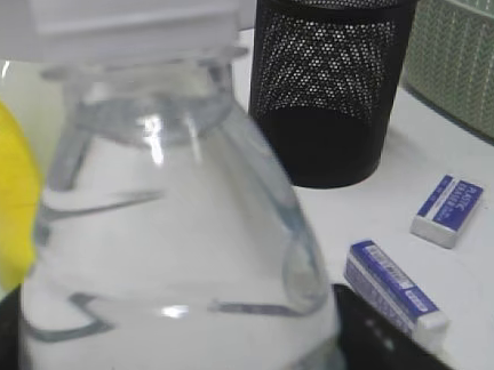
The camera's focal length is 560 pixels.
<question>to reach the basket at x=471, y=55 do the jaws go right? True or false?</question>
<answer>true</answer>
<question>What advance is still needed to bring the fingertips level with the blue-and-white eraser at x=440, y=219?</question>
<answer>14.4 cm</answer>
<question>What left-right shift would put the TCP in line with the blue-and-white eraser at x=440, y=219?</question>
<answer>12.4 cm to the right</answer>
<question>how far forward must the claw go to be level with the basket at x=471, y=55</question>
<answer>23.1 cm</answer>
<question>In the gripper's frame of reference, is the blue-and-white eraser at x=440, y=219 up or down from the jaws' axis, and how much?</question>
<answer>4.2 cm down</answer>
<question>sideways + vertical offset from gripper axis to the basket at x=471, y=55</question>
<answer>16.9 cm to the right, 2.1 cm up</answer>
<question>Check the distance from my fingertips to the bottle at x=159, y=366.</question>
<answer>3.4 cm</answer>
